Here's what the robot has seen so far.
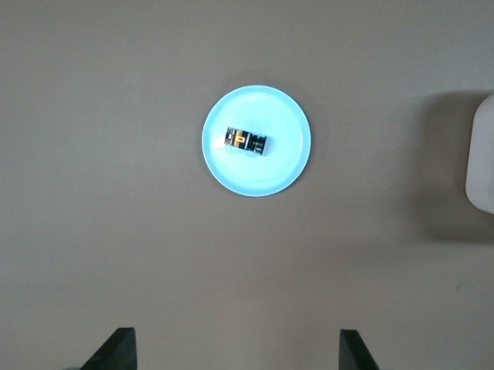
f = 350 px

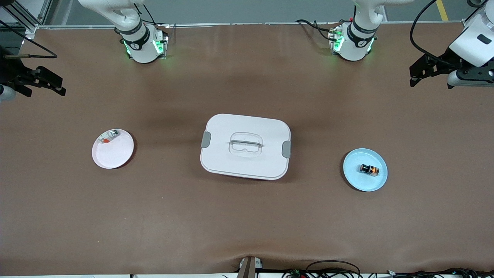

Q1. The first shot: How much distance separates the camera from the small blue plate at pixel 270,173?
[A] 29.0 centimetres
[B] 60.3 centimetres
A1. [B] 60.3 centimetres

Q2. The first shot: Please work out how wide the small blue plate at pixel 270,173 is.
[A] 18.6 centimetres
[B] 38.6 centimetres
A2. [A] 18.6 centimetres

